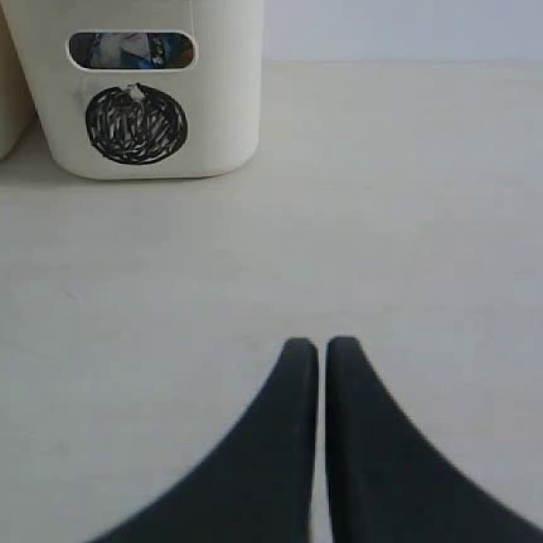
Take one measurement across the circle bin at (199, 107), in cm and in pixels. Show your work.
Physical size ≈ 15.6 cm
Opposite edges: (22, 59), (261, 59)
Size in pixels = 261 - 22 = 239 px
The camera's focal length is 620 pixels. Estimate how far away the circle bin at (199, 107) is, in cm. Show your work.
Depth = focal length · physical size / size in pixels = 620 · 15.6 / 239 = 40.5 cm
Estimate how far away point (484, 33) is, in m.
0.653
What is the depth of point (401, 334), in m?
0.350
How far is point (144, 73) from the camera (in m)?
0.407
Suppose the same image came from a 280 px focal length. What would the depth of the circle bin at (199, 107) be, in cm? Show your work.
Depth = focal length · physical size / size in pixels = 280 · 15.6 / 239 = 18.3 cm
